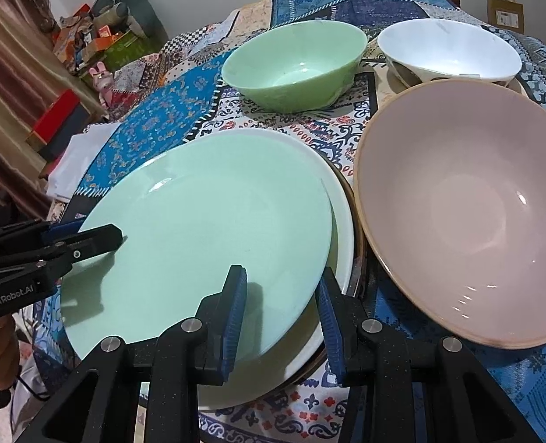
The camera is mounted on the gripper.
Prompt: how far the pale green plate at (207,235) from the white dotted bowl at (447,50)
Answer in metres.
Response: ~0.303 metres

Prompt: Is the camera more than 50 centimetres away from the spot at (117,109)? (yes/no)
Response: yes

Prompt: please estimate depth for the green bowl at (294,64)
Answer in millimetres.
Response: ~273 millimetres

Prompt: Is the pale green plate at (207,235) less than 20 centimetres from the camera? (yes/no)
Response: yes

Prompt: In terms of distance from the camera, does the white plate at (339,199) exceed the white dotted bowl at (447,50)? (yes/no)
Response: no

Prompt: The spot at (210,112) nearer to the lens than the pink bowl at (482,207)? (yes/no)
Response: no

